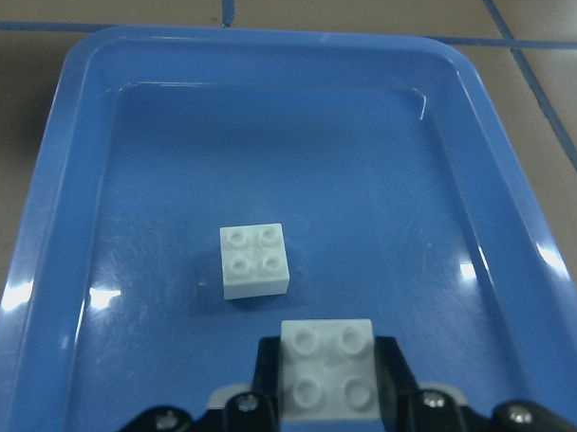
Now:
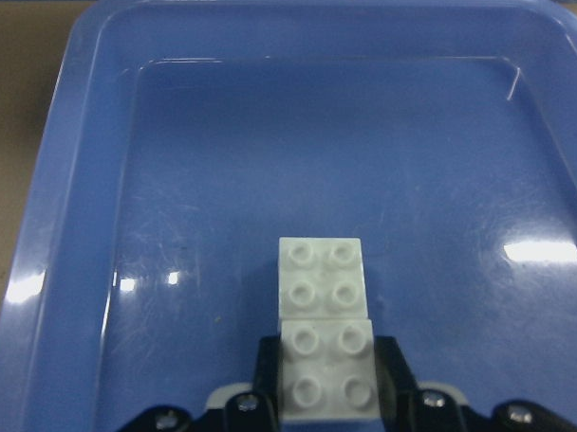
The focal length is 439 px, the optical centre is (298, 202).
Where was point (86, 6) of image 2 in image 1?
[76, 36]
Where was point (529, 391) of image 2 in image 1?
[405, 336]
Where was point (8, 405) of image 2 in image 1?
[16, 327]
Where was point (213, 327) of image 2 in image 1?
[170, 287]
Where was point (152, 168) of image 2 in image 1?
[127, 168]
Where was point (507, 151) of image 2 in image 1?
[409, 161]
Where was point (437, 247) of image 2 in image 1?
[346, 232]
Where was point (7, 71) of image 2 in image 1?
[9, 88]
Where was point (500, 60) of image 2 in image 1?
[410, 90]
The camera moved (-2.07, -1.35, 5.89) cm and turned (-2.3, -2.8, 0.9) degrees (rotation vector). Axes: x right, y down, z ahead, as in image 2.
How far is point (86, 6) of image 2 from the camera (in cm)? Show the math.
In image 1: (76, 36)
Lens distortion: small
With the camera's turn undone = (76, 36) rotated by (2.3, 2.8, -0.9) degrees = (96, 23)
Parallax in y = 23 - 6 = 17 px
Pixels from centre = 23 - 202 = -179 px
Depth = (focal length * move down - pixels from centre * move ahead) / parallax = (439 * (-1.35) - (-179) * 5.89) / 17 = (-592.65 - (-1054.31)) / 17 = 461.66 / 17 = 27.2 cm
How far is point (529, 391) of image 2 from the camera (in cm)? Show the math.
In image 1: (405, 336)
Lens distortion: small
With the camera's turn undone = (405, 336) rotated by (2.3, 2.8, -0.9) degrees = (429, 317)
Parallax in x = 429 - 529 = -100 px
Pixels from centre = 429 - 298 = 131 px
Depth = (focal length * move right - pixels from centre * move ahead) / parallax = (439 * (-2.07) - 131 * 5.89) / (-100) = (-908.73 - 771.59) / (-100) = -1680.32 / (-100) = 16.8 cm
